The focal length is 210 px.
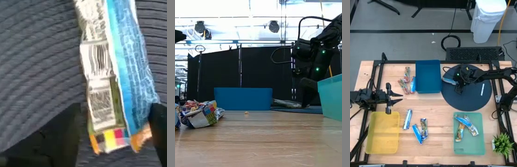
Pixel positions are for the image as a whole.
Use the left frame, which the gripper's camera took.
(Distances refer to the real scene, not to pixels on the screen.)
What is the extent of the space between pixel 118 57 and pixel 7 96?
62mm

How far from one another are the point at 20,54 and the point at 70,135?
0.059 metres

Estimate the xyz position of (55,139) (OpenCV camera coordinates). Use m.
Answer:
(-0.009, 0.018, 0.068)

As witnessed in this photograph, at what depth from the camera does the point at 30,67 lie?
0.382 ft

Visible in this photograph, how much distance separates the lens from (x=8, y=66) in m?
0.116

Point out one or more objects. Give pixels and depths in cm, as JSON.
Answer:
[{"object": "blue-and-white granola bar", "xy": [110, 54], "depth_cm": 10.1}]

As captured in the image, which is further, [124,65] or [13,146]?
[124,65]

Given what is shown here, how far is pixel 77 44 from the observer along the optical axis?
0.116 m

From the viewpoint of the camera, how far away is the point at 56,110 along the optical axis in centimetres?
11.6

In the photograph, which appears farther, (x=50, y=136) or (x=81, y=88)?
(x=81, y=88)

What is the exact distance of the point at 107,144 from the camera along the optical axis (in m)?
0.107

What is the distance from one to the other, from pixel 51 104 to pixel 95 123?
2.6 centimetres

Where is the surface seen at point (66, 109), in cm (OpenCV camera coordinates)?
(-0.8, 1.2, 9.7)

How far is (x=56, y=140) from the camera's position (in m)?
0.068

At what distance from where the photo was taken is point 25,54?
116 millimetres

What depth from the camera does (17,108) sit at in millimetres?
115

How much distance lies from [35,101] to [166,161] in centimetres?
7.0
